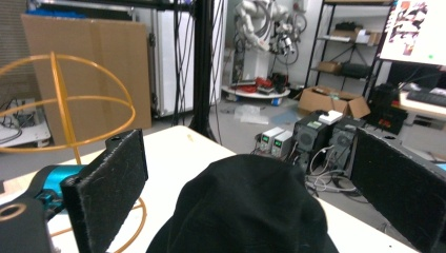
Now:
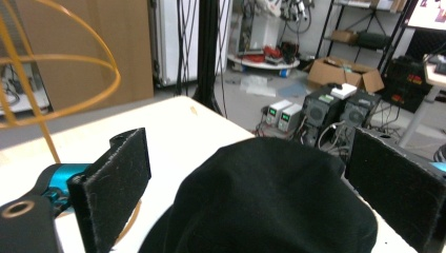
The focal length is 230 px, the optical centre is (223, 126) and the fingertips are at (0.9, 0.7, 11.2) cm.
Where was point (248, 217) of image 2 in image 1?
[228, 203]
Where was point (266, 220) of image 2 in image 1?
[240, 205]
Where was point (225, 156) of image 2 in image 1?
[214, 167]
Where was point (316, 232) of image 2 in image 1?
[274, 213]
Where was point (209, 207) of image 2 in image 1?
[202, 199]
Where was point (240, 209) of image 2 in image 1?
[223, 198]
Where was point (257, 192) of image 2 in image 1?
[235, 189]
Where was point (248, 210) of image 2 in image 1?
[228, 198]
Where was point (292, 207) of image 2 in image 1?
[261, 199]
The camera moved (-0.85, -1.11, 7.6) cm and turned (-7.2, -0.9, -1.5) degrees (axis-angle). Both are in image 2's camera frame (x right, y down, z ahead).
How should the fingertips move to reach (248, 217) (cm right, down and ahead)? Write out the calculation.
Match in image 1: (228, 203)
Lens distortion: small
Without the rotation = (228, 203) rotated by (7.2, 0.9, 1.5) degrees = (230, 172)
Disparity in y = 172 − 217 = -45 px
Pixels from centre = 172 − 126 = 46 px
Depth = (focal length × move down − pixels from centre × move ahead) ÷ disparity = (230 × (-1.11) − 46 × 7.6) ÷ (-45) = (-255.3 − 349.6) ÷ (-45) = -604.9 ÷ (-45) = 13.4 cm
Right of the camera = (x − centre x) × depth ÷ focal length = (248 − 223) × 13.4 ÷ 230 = 1.5 cm
Down from the camera = (y − centre y) × depth ÷ focal length = (217 − 126) × 13.4 ÷ 230 = 5.3 cm
From the fingertips = (right, down, depth) − fingertips = (1.5, 5.3, 13.4) − (0.9, 0.7, 11.2) = (0.6, 4.6, 2.2) cm
Would closing now pinch that exact spot? no
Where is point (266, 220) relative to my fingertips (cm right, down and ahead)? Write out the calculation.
Match in image 1: (240, 205)
Lens distortion: small
Without the rotation = (240, 205) rotated by (7.2, 0.9, 1.5) degrees = (241, 174)
Disparity in y = 174 − 220 = -46 px
Pixels from centre = 174 − 126 = 48 px
Depth = (focal length × move down − pixels from centre × move ahead) ÷ disparity = (230 × (-1.11) − 48 × 7.6) ÷ (-46) = (-255.3 − 364.8) ÷ (-46) = -620.1 ÷ (-46) = 13.5 cm
Right of the camera = (x − centre x) × depth ÷ focal length = (266 − 223) × 13.5 ÷ 230 = 2.5 cm
Down from the camera = (y − centre y) × depth ÷ focal length = (220 − 126) × 13.5 ÷ 230 = 5.5 cm
From the fingertips = (right, down, depth) − fingertips = (2.5, 5.5, 13.5) − (0.9, 0.7, 11.2) = (1.6, 4.8, 2.3) cm
Would closing now pinch that exact spot? no
